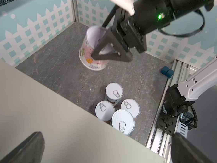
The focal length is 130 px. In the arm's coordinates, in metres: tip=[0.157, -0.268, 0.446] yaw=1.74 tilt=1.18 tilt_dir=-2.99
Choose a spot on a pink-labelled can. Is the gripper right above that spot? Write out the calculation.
Pink-labelled can: pixel (87, 49)
Spot straight below the gripper: (102, 160)
Error right in the picture: about -0.031 m
Error up in the picture: about 0.172 m
Picture right, in the arm's axes = (cos(yaw), sin(yaw)) = (cos(1.74), sin(1.74)) = (-0.168, 0.986)
Picture up, in the arm's axes = (-sin(yaw), cos(yaw)) = (-0.986, -0.168)
Move = error right * picture right + error up * picture up = -0.031 * (-0.168, 0.986) + 0.172 * (-0.986, -0.168) = (-0.164, -0.059) m
New position = tip + move = (0.157, -0.268) + (-0.164, -0.059) = (-0.007, -0.327) m
Distance to move = sqrt((-0.164)^2 + (-0.059)^2) = 0.174 m
Lined up (within 0.02 m)? 0.174 >= 0.02, so no
